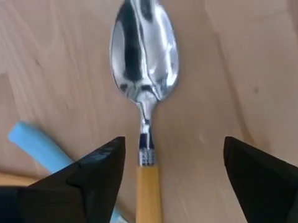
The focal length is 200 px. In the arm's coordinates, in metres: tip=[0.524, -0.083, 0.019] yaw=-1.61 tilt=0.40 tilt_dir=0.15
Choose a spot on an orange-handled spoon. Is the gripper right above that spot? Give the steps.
Orange-handled spoon: at (143, 93)
Spot straight below the gripper: (174, 145)
Offset right in the picture ≈ -0.017 m
Offset up in the picture ≈ 0.031 m
Picture right, in the arm's axes = (cos(yaw), sin(yaw)) = (cos(-1.61), sin(-1.61)) = (-0.039, -0.999)
Picture up, in the arm's axes = (-sin(yaw), cos(yaw)) = (0.999, -0.039)
Move = offset right * picture right + offset up * picture up = -0.017 * (-0.039, -0.999) + 0.031 * (0.999, -0.039) = (0.032, 0.016) m
Target = tip + move = (0.524, -0.083) + (0.032, 0.016) = (0.556, -0.067) m
Length of the move = sqrt(0.032^2 + 0.016^2) = 0.036 m
Lined up (within 0.02 m)? 0.036 >= 0.02, so no
